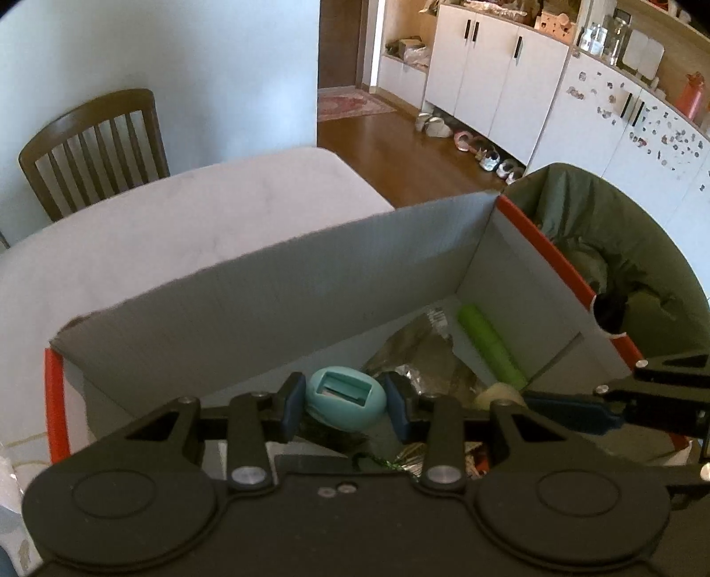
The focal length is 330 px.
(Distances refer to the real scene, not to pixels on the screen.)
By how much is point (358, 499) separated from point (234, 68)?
3.699 feet

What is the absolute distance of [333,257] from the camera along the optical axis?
0.574 feet

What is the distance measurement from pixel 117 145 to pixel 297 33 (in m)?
0.654

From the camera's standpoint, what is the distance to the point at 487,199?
194 mm

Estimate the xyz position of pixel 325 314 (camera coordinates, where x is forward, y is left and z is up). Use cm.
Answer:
(20.9, 1.5, -0.7)

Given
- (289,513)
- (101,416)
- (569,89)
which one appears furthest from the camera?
(569,89)

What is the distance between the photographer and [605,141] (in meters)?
1.060

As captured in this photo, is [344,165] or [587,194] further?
[587,194]

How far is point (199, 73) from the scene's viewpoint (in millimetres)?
754

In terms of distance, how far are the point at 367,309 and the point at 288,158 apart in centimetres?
26.6

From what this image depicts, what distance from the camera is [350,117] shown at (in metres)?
2.150

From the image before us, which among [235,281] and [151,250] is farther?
[151,250]

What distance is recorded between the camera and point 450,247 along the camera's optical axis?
217 mm

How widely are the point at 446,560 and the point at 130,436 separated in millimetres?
78

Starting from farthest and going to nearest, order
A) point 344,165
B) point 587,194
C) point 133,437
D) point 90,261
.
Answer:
point 587,194
point 344,165
point 90,261
point 133,437

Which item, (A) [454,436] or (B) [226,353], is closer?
(A) [454,436]

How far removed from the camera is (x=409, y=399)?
11.8 cm

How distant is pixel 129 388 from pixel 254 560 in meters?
0.174

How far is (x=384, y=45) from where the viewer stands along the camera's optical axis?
211.0 centimetres

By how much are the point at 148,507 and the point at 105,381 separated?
0.147m

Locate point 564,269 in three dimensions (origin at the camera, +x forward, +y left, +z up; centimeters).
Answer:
(16.3, -12.6, 1.9)

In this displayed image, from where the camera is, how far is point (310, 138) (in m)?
1.152

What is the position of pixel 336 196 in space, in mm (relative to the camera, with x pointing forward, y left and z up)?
(350, 14, 116)
